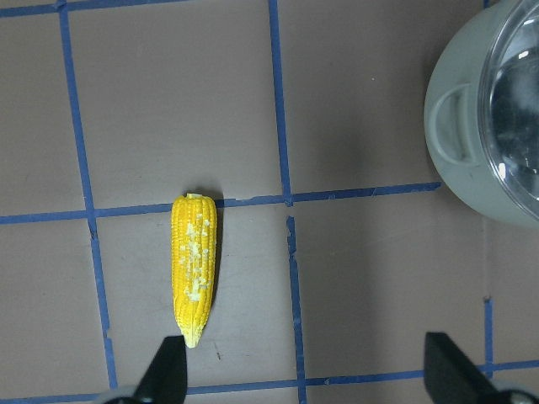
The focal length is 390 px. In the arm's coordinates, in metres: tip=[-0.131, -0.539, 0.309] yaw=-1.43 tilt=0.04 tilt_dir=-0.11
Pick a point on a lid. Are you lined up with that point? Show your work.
Lid: at (509, 79)
Spot straight below the gripper: (282, 230)
Error right in the picture ≈ 0.243 m
Error up in the picture ≈ 0.162 m
Picture right, in the arm's axes = (cos(yaw), sin(yaw)) = (cos(-1.43), sin(-1.43)) = (0.140, -0.990)
Picture up, in the arm's axes = (-sin(yaw), cos(yaw)) = (0.990, 0.140)
Move = error right · picture right + error up · picture up = 0.243 · (0.140, -0.990) + 0.162 · (0.990, 0.140) = (0.194, -0.218) m
Goal = tip + move = (-0.131, -0.539) + (0.194, -0.218) = (0.063, -0.757) m
Length of the move = √(0.194² + (-0.218)²) = 0.292 m
Lined up (within 0.02 m)? 0.292 ≥ 0.02, so no
